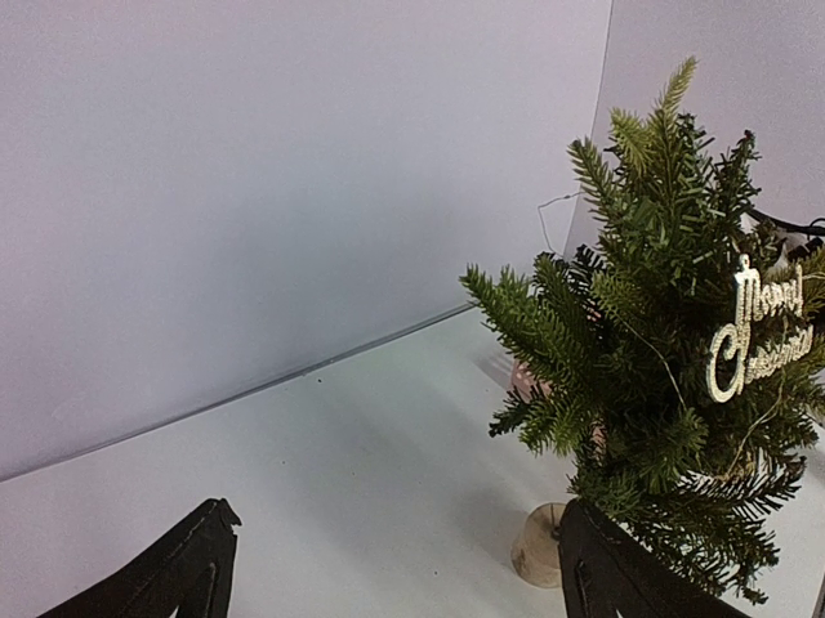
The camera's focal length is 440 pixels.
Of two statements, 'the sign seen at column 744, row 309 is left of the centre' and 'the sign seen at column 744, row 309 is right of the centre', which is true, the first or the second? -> The second
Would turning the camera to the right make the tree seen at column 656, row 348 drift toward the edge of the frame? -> No
